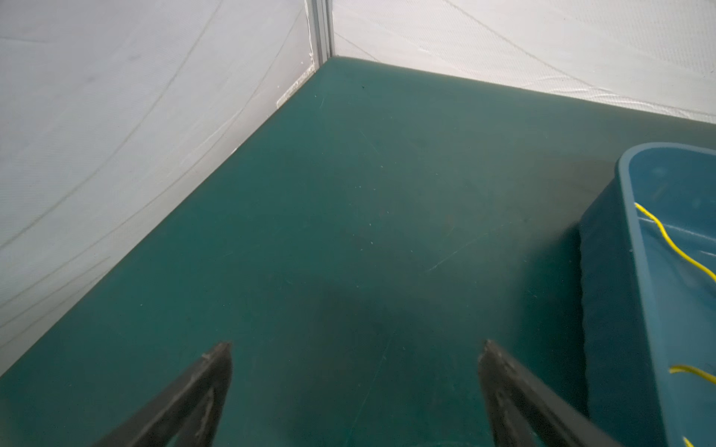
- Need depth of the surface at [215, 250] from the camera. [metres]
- It's roughly 0.224 metres from the lens.
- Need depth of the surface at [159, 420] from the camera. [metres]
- It's roughly 0.061 metres from the lens.
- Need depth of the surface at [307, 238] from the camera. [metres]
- It's roughly 0.227 metres from the lens.
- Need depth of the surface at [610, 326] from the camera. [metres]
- It's roughly 0.146 metres from the lens.
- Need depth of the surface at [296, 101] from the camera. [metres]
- It's roughly 0.362 metres from the lens.
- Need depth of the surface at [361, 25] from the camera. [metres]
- It's roughly 0.416 metres from the lens.
